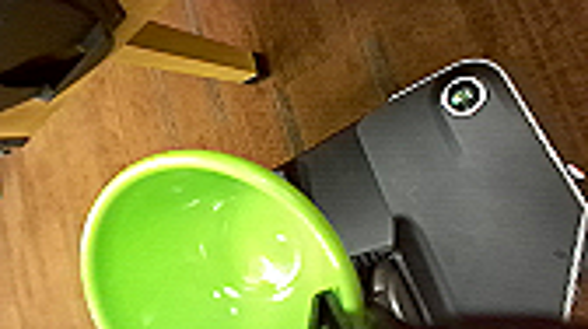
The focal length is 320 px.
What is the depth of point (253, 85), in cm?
107.2
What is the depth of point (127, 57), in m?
0.654
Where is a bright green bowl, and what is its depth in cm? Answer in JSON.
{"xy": [211, 253], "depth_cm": 16.8}
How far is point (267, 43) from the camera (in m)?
1.024
